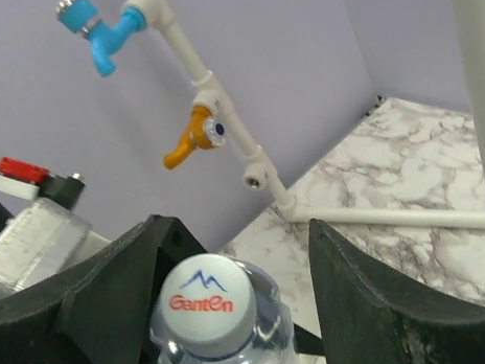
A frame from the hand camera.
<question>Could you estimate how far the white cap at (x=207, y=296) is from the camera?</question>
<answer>0.138 m</answer>
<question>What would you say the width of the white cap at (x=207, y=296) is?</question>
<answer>0.033 m</answer>
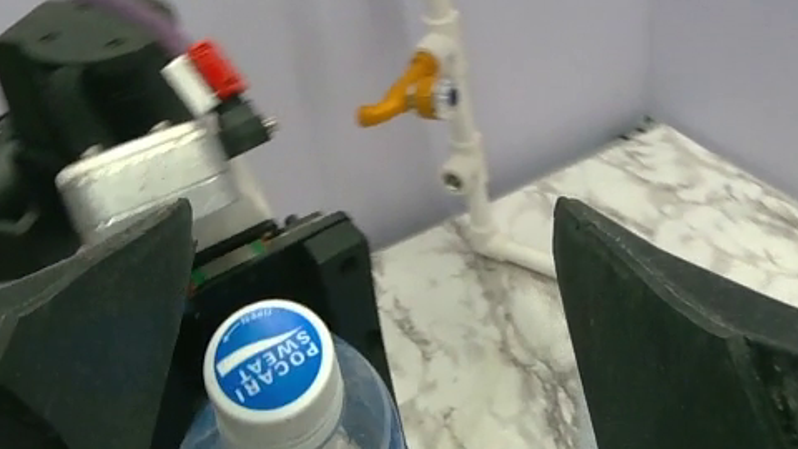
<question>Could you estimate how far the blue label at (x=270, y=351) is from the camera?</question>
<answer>0.144 m</answer>
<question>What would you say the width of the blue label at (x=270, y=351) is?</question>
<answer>0.023 m</answer>
